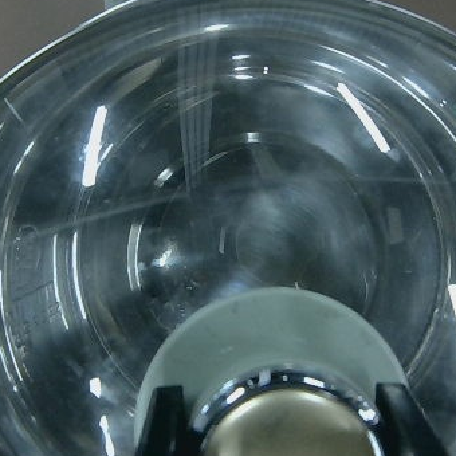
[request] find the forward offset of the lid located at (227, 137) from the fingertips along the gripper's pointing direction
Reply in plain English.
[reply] The fingertips would draw level with the lid located at (227, 137) after a forward move of 11.6 centimeters.
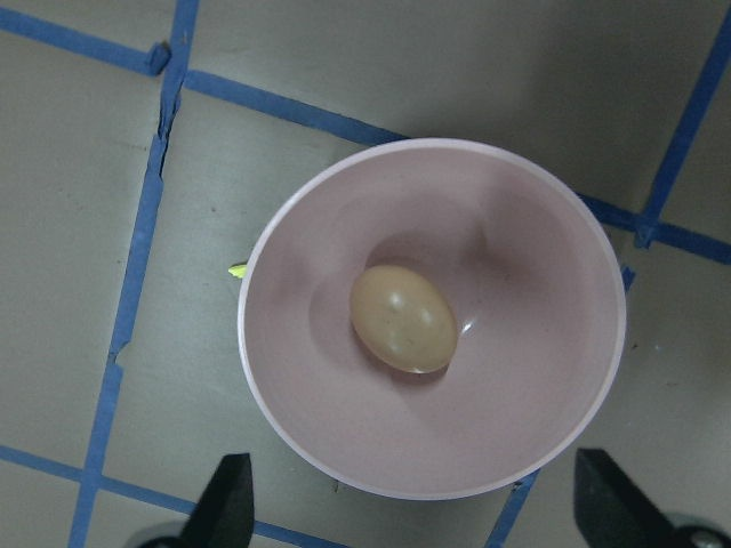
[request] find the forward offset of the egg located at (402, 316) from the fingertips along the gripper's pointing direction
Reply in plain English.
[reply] The fingertips would draw level with the egg located at (402, 316) after a forward move of 8.1 centimeters.
